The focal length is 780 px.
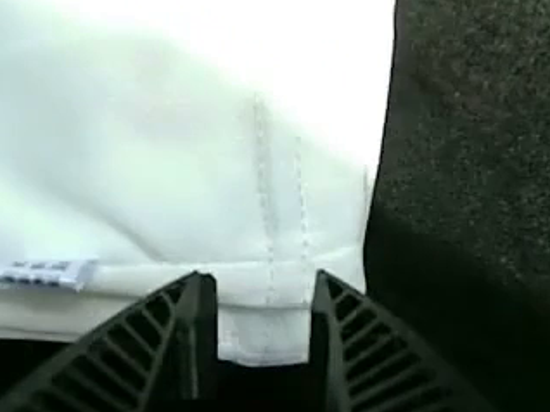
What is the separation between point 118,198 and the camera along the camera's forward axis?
158mm

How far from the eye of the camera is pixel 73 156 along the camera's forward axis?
15.7 cm

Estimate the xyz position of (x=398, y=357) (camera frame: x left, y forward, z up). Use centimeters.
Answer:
(-1.7, 11.1, -2.1)

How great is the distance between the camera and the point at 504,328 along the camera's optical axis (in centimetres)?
17.4

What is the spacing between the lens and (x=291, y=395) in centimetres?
17.5

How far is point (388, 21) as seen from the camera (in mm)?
160

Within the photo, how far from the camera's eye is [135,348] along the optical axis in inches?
4.39

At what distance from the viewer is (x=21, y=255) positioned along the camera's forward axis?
158mm

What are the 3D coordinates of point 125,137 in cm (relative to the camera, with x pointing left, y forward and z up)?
(3.0, 15.6, 1.4)

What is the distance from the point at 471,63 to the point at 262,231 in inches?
2.20

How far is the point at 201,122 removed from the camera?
155 millimetres

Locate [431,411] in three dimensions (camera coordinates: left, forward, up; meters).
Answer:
(-0.019, 0.100, -0.025)

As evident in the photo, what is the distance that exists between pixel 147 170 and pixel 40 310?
36 mm

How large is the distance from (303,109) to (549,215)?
5.8 cm

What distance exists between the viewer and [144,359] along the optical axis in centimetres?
11.0

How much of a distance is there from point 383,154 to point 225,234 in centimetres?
3.7

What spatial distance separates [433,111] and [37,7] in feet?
0.274

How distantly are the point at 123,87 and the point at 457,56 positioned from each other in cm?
6.9
